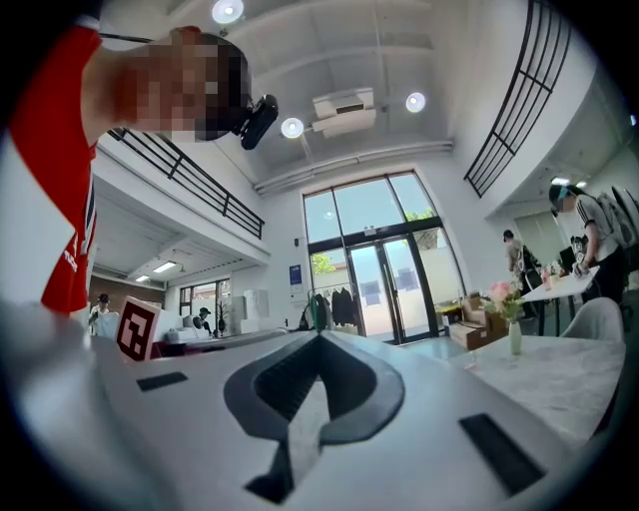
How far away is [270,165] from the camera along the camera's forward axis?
170.07 inches

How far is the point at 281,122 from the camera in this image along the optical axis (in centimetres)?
318.9

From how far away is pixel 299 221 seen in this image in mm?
3870

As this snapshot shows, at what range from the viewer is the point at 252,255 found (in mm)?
3196

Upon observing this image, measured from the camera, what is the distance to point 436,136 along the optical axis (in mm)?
3319

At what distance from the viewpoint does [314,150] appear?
4.048m

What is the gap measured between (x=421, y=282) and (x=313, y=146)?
15.486 feet

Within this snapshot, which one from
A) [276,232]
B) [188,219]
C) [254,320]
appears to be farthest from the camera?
[276,232]

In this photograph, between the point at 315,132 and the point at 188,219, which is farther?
the point at 315,132

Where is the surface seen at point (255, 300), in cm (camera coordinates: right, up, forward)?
(-149.2, -101.2, 314.1)

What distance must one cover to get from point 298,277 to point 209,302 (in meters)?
3.276

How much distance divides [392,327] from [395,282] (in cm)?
97.8

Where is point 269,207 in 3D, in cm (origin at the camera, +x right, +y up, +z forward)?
(-155.6, 144.9, 420.6)

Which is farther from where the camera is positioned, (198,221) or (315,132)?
(315,132)

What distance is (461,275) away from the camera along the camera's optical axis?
272.2 cm

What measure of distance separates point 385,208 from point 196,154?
15.030ft

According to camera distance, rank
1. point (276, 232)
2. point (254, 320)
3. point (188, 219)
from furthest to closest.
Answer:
point (276, 232) → point (254, 320) → point (188, 219)

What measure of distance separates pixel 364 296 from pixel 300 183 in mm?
3583

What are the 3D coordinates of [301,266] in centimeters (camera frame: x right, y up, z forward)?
(-48.2, -26.1, 349.4)

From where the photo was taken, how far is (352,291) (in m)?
3.233

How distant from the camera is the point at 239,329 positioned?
2899 mm

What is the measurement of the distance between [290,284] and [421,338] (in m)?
3.188

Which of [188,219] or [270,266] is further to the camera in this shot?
[270,266]
